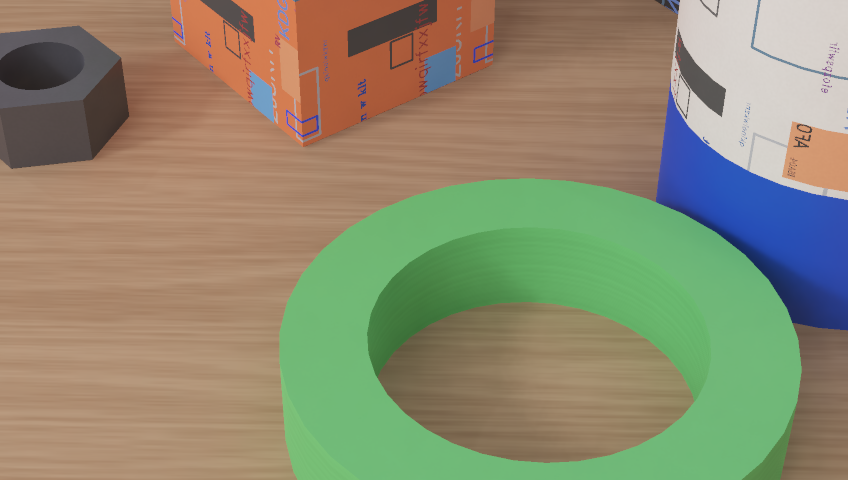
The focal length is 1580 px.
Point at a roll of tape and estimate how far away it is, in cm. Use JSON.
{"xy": [536, 262], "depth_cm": 38.7}
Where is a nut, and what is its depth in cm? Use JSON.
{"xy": [63, 109], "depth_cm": 42.8}
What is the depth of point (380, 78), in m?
0.449
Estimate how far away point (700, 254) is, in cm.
37.2
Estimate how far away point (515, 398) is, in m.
0.369
